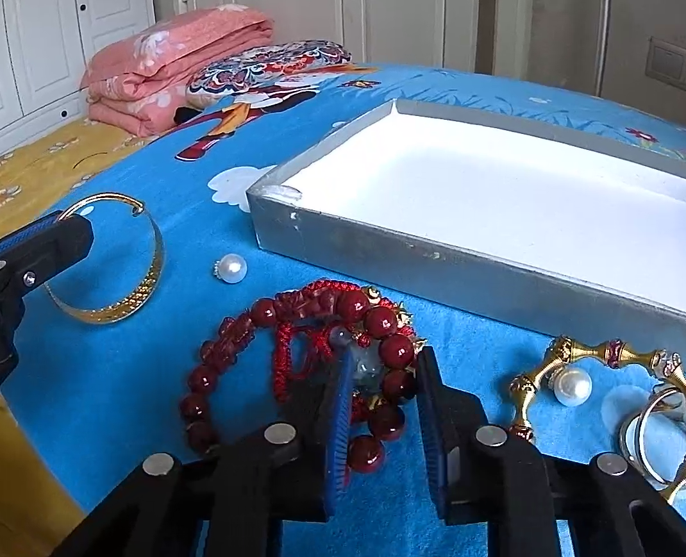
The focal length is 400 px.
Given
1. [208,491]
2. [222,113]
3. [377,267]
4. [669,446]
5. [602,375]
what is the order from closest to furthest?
[208,491]
[669,446]
[602,375]
[377,267]
[222,113]

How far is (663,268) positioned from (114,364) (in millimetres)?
268

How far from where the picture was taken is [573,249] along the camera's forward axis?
175 millimetres

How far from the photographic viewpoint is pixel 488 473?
68mm

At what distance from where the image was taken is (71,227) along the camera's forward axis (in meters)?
0.128

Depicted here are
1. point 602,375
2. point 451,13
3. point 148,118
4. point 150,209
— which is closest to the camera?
point 602,375

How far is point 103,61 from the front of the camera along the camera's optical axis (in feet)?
3.342

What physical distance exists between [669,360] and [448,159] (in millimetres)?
197

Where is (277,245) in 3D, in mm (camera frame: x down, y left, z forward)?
(-16, 32, 189)

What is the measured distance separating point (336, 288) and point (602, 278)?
124 mm

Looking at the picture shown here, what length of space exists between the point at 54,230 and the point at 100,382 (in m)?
0.065

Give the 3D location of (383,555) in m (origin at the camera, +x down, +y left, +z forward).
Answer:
(0.076, -0.009, 0.089)

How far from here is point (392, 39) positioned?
86.1 cm

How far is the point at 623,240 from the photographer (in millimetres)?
176

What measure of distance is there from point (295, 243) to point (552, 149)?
0.625ft

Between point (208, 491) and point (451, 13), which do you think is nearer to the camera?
point (208, 491)

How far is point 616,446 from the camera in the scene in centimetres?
10.0

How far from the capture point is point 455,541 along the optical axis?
0.089m

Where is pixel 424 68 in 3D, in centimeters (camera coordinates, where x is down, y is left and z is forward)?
(-28.2, -10.4, 47.0)

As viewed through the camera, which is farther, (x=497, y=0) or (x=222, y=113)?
(x=497, y=0)

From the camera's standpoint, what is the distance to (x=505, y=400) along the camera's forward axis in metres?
0.122

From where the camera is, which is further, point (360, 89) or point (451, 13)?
point (451, 13)

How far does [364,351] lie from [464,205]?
12.1 centimetres
